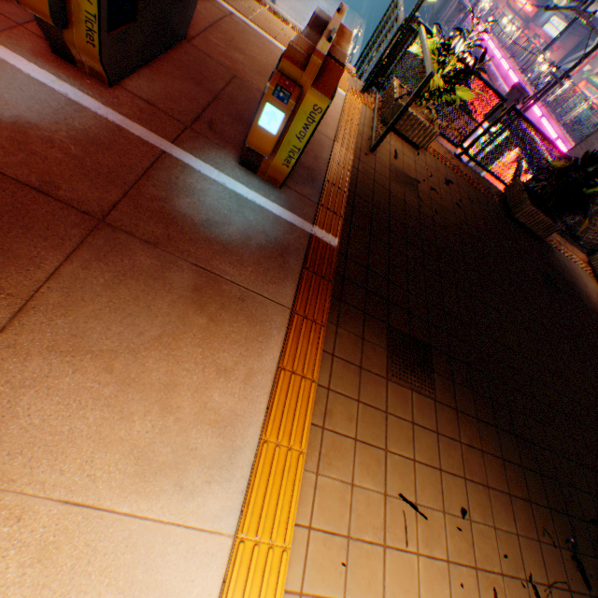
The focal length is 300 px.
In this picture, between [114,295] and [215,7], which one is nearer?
[114,295]

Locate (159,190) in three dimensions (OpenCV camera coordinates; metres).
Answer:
(-1.14, -0.89, 2.45)

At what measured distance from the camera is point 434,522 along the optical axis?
2225 millimetres

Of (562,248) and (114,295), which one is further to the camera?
(562,248)

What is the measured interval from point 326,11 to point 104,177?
40215mm

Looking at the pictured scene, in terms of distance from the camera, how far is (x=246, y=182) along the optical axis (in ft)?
9.82

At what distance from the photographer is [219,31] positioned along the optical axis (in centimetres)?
421

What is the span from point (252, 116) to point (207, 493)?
382 cm

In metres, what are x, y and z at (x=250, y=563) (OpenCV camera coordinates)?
(-0.25, 1.40, 1.58)

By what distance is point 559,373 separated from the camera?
429 cm

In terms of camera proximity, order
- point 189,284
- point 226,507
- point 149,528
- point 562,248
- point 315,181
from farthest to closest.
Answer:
point 562,248
point 315,181
point 189,284
point 226,507
point 149,528

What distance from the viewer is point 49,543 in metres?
1.29

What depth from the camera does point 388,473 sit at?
7.33 feet

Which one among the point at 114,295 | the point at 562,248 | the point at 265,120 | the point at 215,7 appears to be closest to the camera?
the point at 114,295

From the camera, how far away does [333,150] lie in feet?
13.6

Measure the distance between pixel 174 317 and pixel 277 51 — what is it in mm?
5028

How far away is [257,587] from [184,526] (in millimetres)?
497

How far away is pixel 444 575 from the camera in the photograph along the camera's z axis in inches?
81.7

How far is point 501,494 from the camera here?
267cm

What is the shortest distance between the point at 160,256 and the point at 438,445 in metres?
2.76

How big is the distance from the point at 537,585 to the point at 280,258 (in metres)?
3.41

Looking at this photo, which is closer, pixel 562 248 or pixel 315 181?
pixel 315 181

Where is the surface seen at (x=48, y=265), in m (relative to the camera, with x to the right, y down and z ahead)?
(-1.51, -0.20, 1.80)
